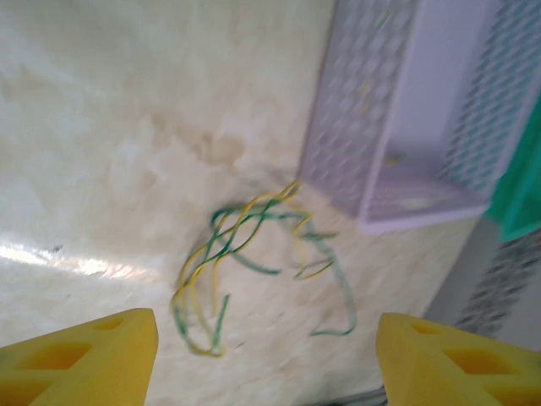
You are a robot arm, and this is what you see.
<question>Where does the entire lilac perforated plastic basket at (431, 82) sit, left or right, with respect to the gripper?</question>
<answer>Right</answer>
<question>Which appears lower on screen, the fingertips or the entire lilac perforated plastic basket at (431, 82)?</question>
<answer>The fingertips</answer>
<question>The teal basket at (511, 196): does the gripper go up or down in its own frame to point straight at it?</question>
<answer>Down</answer>
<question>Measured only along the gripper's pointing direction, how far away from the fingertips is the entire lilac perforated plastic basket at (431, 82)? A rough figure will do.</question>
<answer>33 centimetres</answer>
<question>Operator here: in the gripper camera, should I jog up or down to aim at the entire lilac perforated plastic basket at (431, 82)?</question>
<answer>Up</answer>
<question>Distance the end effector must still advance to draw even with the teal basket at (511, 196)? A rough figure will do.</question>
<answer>28 centimetres</answer>
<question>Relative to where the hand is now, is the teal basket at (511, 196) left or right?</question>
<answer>Right</answer>
